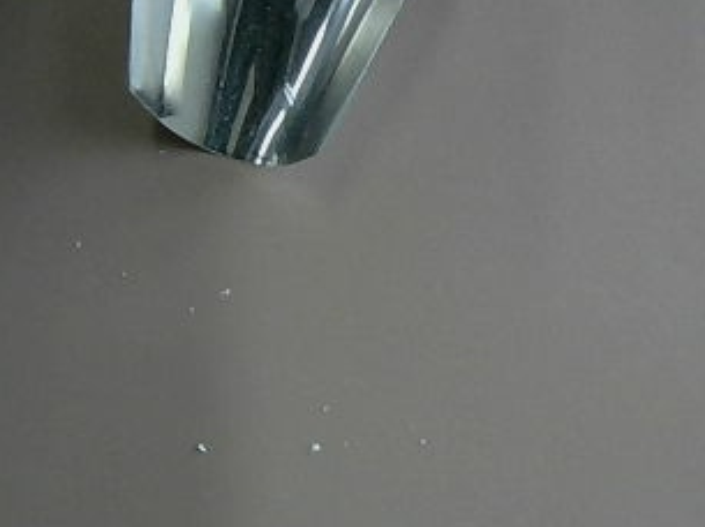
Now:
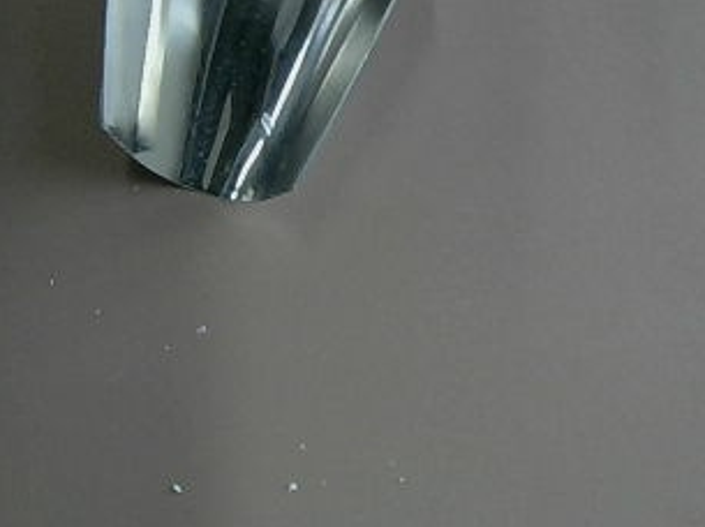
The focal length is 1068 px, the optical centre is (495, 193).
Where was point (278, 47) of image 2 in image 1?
[303, 13]
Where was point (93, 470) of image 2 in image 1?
[119, 429]
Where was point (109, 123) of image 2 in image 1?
[136, 87]
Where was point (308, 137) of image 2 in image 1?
[332, 104]
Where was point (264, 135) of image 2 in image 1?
[287, 101]
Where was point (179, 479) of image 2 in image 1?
[205, 439]
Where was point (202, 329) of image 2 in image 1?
[226, 292]
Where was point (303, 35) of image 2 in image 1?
[328, 2]
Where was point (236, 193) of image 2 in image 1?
[261, 158]
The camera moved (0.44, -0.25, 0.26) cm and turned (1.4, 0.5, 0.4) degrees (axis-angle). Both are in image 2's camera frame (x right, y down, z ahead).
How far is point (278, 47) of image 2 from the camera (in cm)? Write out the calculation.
Match in image 1: (303, 13)
Lens distortion: small
Corrected for the turn = (303, 13) rotated by (-1.4, -0.5, -0.4) degrees = (293, 41)
Parallax in x = 293 − 278 = 15 px
Pixels from centre = 293 − 495 = -202 px
Depth = (focal length × move right − pixels from centre × move ahead) ÷ parallax = (1068 × 0.44 − (-202) × 0.26) ÷ 15 = (469.92 − (-52.52)) ÷ 15 = 522.44 ÷ 15 = 34.8 cm
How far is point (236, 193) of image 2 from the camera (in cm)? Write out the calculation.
Match in image 1: (261, 158)
Lens distortion: small
Corrected for the turn = (261, 158) rotated by (-1.4, -0.5, -0.4) degrees = (251, 186)
Parallax in x = 251 − 236 = 15 px
Pixels from centre = 251 − 495 = -244 px
Depth = (focal length × move right − pixels from centre × move ahead) ÷ parallax = (1068 × 0.44 − (-244) × 0.26) ÷ 15 = (469.92 − (-63.44)) ÷ 15 = 533.36 ÷ 15 = 35.6 cm
